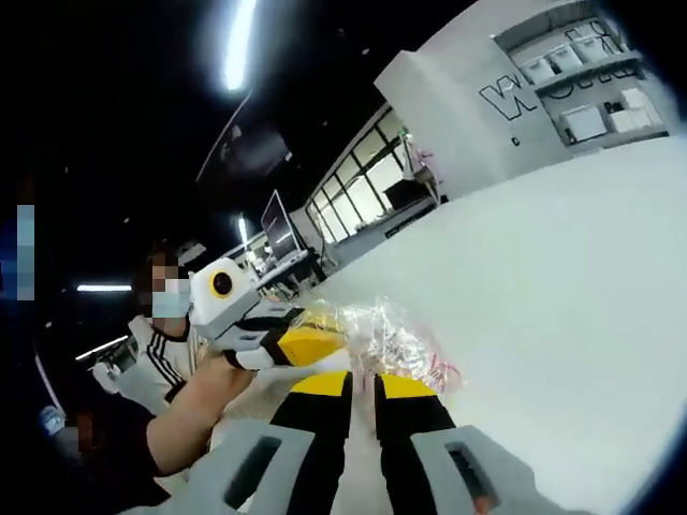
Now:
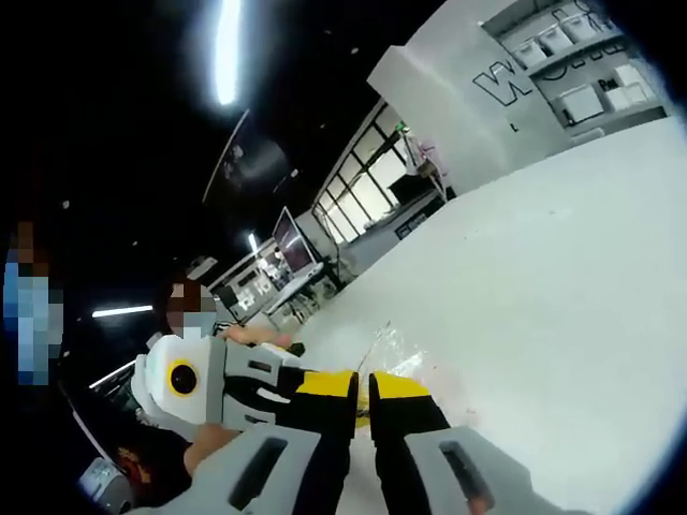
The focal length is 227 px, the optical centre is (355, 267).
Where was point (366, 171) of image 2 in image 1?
[364, 174]
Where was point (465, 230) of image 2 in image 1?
[456, 227]
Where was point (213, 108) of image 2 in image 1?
[218, 91]
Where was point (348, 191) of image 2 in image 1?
[343, 192]
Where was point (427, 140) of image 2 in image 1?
[427, 147]
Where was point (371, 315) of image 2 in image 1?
[352, 303]
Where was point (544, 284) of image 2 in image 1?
[539, 271]
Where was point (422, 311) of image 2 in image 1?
[405, 298]
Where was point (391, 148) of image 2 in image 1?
[390, 153]
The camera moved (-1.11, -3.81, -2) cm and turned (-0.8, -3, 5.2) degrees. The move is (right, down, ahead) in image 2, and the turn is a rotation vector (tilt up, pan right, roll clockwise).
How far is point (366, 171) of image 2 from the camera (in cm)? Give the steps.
Match in image 1: (364, 174)
Lens distortion: too large to triangulate
Depth by eye ~ 424.3 cm
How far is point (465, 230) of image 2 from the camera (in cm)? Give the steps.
Match in image 1: (456, 227)
Lens distortion: too large to triangulate
Depth by eye ~ 57.7 cm
